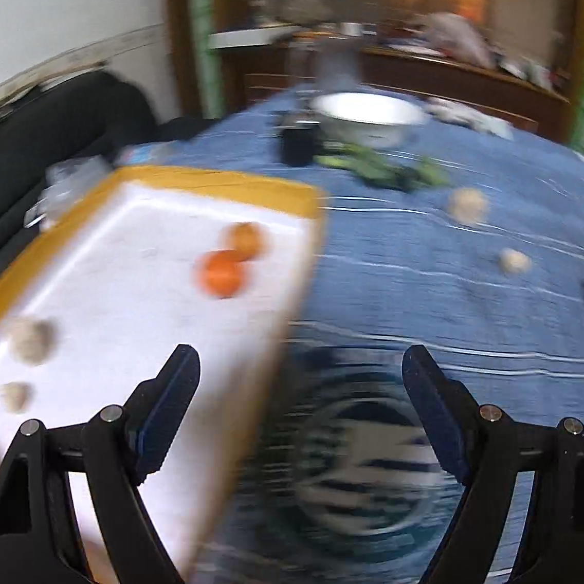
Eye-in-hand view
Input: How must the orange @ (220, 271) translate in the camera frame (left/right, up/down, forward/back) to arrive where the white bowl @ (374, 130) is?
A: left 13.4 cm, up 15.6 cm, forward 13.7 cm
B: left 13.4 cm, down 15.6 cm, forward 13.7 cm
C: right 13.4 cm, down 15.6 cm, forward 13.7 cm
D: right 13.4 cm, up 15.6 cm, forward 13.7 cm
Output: D
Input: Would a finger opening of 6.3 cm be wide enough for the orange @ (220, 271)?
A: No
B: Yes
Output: B
